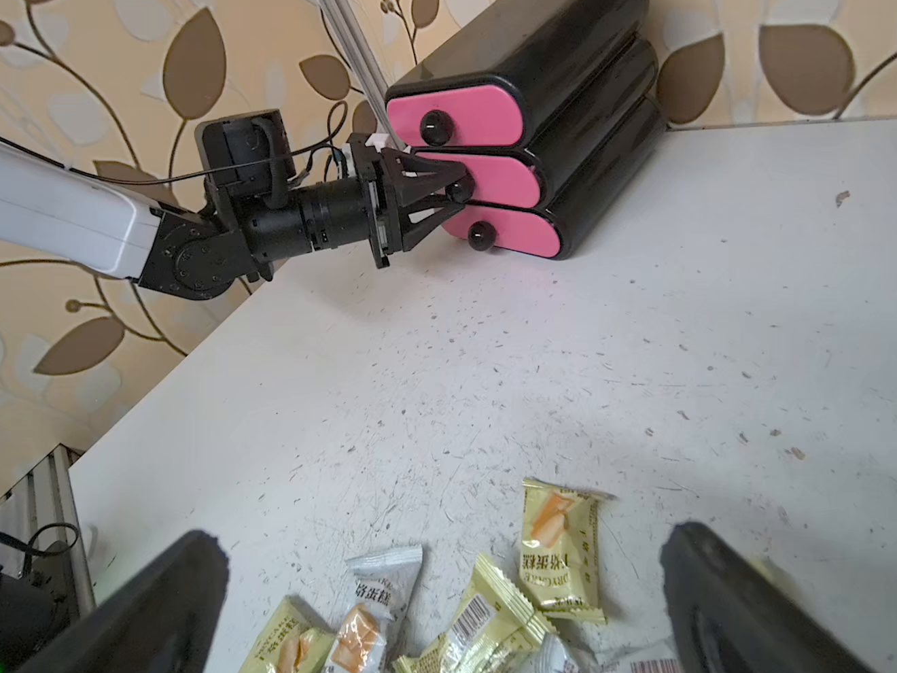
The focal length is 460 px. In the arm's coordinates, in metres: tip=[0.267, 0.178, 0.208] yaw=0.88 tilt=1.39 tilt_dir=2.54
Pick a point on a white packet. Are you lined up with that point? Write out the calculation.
White packet: pixel (385, 573)
Going straight down, the gripper lands: below the picture
Offset right in the picture ≈ -0.126 m
Offset up in the picture ≈ 0.092 m
Picture right, in the arm's axes = (cos(yaw), sin(yaw)) = (cos(0.88), sin(0.88)) = (0.637, 0.771)
Picture up, in the arm's axes = (-sin(yaw), cos(yaw)) = (-0.771, 0.637)
Move = offset right × picture right + offset up × picture up = -0.126 × (0.637, 0.771) + 0.092 × (-0.771, 0.637) = (-0.151, -0.039) m
Goal = tip + move = (0.267, 0.178) + (-0.151, -0.039) = (0.116, 0.139) m
Length of the move = √((-0.151)² + (-0.039)²) = 0.156 m
Lined up (within 0.02 m)? 0.156 ≥ 0.02, so no
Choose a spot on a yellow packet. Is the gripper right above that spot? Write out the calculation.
Yellow packet: pixel (557, 550)
Going straight down, the gripper lands: below the picture
Offset right in the picture ≈ -0.007 m
Offset up in the picture ≈ 0.079 m
Picture right, in the arm's axes = (cos(yaw), sin(yaw)) = (cos(0.88), sin(0.88)) = (0.637, 0.771)
Picture up, in the arm's axes = (-sin(yaw), cos(yaw)) = (-0.771, 0.637)
Move = offset right × picture right + offset up × picture up = -0.007 × (0.637, 0.771) + 0.079 × (-0.771, 0.637) = (-0.065, 0.045) m
Goal = tip + move = (0.267, 0.178) + (-0.065, 0.045) = (0.202, 0.223) m
Length of the move = √((-0.065)² + 0.045²) = 0.079 m
Lined up (within 0.02 m)? 0.079 ≥ 0.02, so no
